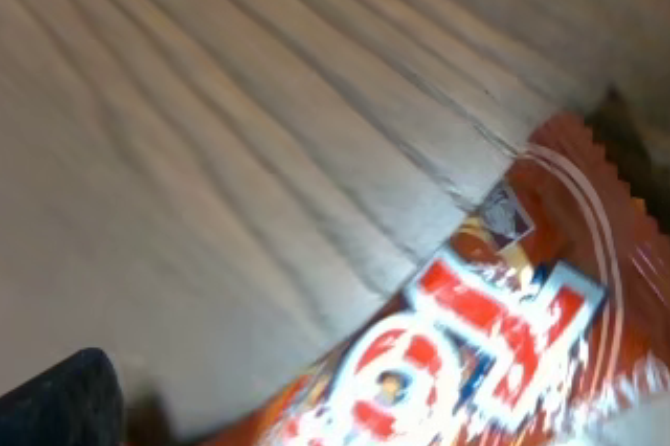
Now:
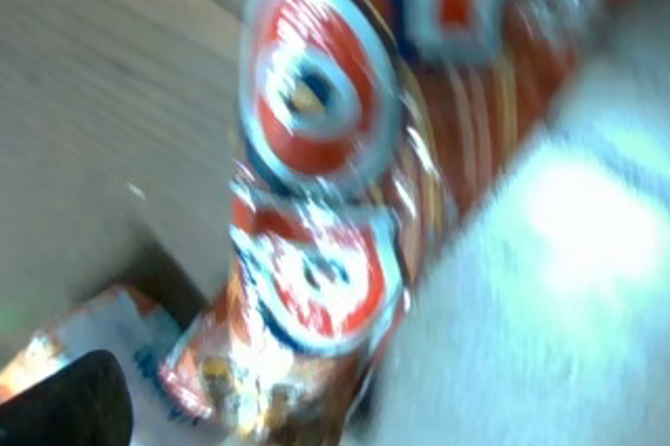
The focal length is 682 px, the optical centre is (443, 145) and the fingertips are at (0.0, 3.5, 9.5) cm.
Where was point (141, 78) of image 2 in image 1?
[182, 279]
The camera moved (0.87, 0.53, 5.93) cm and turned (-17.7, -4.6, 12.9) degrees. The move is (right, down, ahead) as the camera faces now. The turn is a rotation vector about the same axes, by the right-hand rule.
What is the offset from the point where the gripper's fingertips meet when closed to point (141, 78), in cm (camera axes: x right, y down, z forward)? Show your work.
Same point in image 1: (182, 279)
Lens distortion: small
With the camera's turn undone = (182, 279) rotated by (17.7, 4.6, -12.9) degrees = (260, 114)
Parallax in x = 260 - 141 = 119 px
Pixels from centre = 260 - 443 = -183 px
Depth = (focal length * move right - pixels from centre * move ahead) / parallax = (682 * 0.87 - (-183) * 5.93) / 119 = (593.34 - (-1085.19)) / 119 = 1678.53 / 119 = 14.1 cm
Right of the camera = (x - centre x) * depth / focal length = (141 - 443) * 14.1 / 682 = -6.2 cm
Down from the camera = (y - centre y) * depth / focal length = (78 - 145) * 14.1 / 682 = -1.4 cm
From the fingertips = (right, down, depth) - fingertips = (-6.2, -1.4, 14.1) - (0.0, 3.5, 9.5) = (-6.2, -4.9, 4.6) cm
Between the fingers? no
